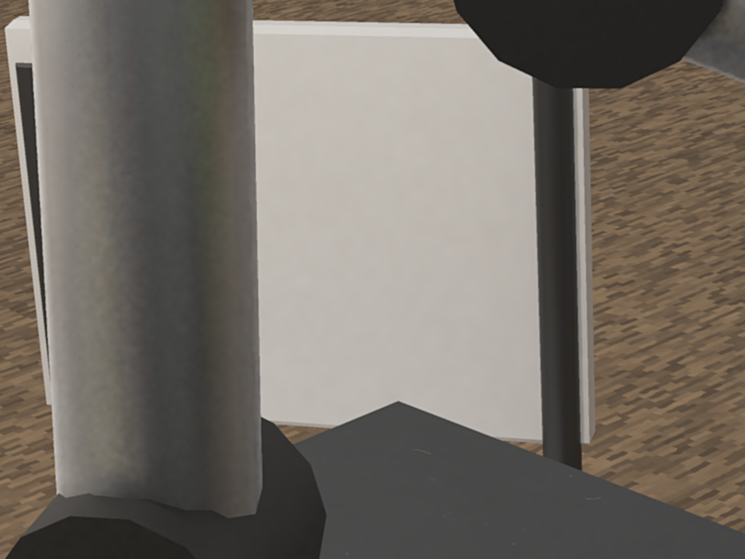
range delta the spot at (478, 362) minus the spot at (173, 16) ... 933 mm
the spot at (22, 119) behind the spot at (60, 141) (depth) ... 937 mm
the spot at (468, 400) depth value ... 1592 mm
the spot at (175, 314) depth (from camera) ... 679 mm
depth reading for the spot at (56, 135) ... 670 mm
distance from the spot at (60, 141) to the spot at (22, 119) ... 953 mm
